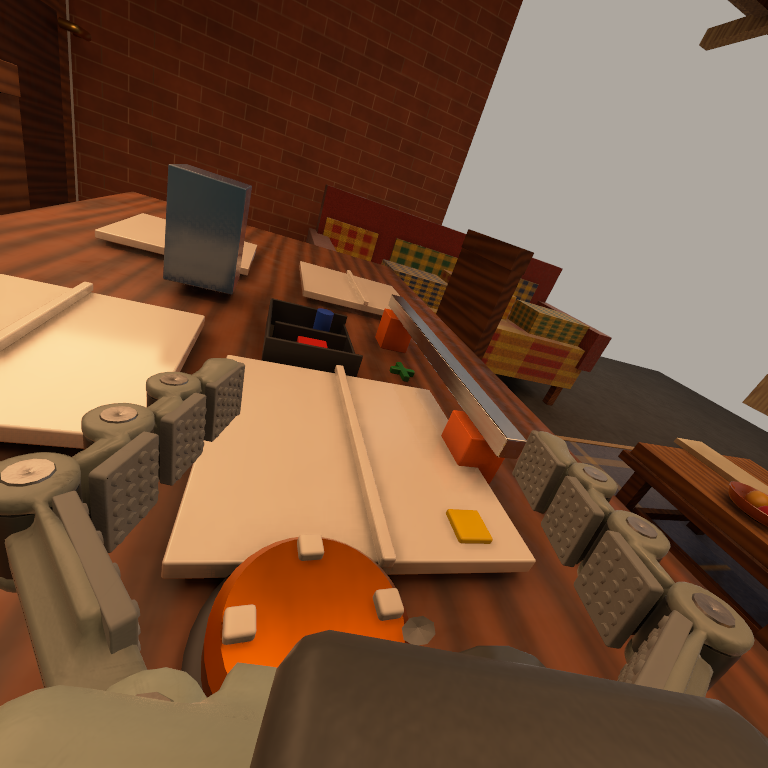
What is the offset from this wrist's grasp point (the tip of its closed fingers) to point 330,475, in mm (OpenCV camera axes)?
(-44, 59, 148)

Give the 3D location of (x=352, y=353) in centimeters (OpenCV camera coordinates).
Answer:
(-4.1, -4.0, 47.7)

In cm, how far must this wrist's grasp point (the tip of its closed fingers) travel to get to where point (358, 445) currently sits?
18.3

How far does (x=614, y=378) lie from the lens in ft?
14.609

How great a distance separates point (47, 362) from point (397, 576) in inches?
13.21

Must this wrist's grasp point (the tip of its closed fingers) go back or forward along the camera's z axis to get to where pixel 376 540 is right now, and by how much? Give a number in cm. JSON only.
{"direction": "forward", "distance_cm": 9.8}

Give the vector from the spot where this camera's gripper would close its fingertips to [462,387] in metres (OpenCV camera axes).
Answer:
(0.086, -0.011, 0.256)

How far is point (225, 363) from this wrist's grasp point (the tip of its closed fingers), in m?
0.065

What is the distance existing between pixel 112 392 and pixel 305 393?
16.7 centimetres

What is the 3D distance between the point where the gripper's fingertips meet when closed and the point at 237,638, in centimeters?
11.8

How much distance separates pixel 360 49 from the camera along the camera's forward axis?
98.91 inches

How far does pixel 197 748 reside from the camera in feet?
0.102

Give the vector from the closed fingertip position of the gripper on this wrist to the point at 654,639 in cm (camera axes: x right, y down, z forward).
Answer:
(5.2, 3.5, -7.7)

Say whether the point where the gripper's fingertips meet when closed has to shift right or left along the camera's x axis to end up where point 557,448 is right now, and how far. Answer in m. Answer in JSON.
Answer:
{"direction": "right", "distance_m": 0.064}

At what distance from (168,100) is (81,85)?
49.1cm

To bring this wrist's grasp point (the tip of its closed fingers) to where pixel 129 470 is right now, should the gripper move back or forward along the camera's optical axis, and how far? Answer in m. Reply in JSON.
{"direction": "back", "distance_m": 0.067}

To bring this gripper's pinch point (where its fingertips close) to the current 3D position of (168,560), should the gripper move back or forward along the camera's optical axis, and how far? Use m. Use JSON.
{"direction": "forward", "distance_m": 0.051}

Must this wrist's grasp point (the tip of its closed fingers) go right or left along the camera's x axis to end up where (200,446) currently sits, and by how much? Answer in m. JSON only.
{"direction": "left", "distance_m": 0.059}

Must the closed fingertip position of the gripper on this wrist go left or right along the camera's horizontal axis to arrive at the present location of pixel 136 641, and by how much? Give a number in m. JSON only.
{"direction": "left", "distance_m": 0.038}

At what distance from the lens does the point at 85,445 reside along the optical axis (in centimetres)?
8.8
